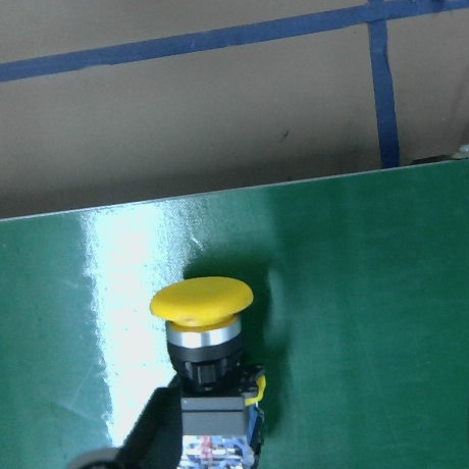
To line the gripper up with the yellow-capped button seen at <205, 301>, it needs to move 4.3 centimetres left.
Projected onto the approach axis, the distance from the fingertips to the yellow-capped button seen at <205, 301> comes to 2.4 centimetres.
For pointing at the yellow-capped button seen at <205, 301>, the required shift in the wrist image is up.
